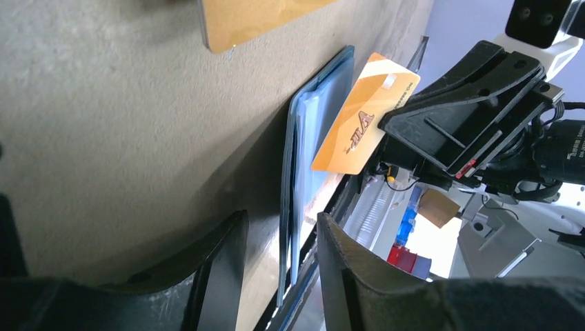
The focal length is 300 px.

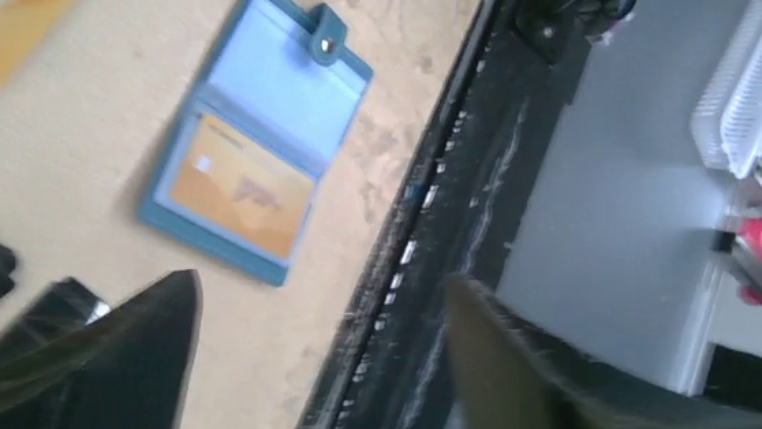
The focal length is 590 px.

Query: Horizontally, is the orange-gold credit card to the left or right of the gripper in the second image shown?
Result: Left.
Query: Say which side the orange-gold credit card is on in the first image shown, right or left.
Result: Right.
